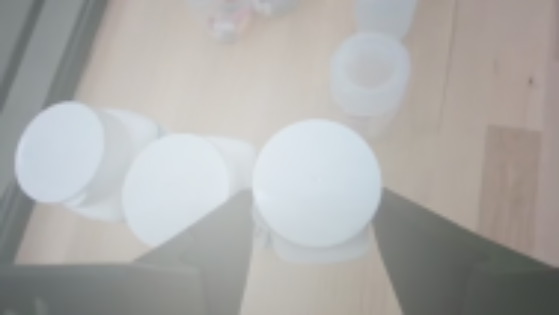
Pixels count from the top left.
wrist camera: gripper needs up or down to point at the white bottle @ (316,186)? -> Up
